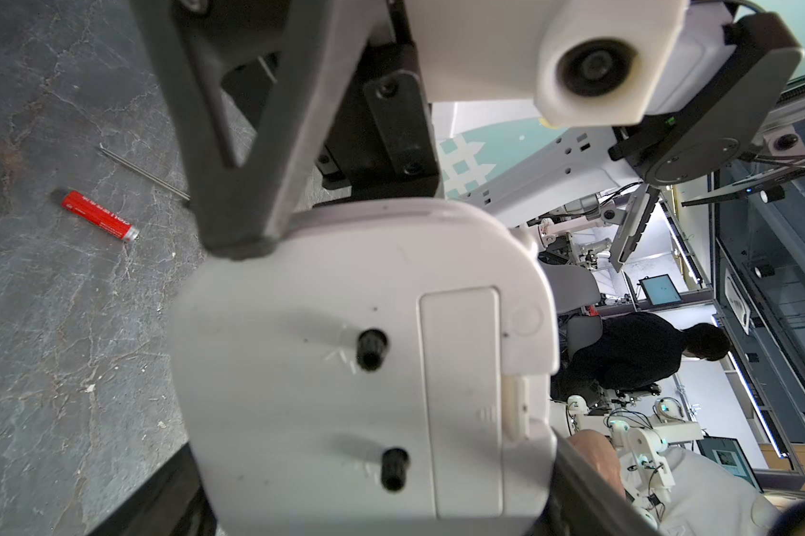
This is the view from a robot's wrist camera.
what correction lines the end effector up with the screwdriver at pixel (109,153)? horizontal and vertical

That's 8.4 inches to the left and 1.9 inches up.

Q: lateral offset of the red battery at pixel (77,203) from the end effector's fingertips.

Maybe 8.3 inches to the left.

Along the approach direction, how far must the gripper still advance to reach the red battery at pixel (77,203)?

About 6.4 inches, forward only.

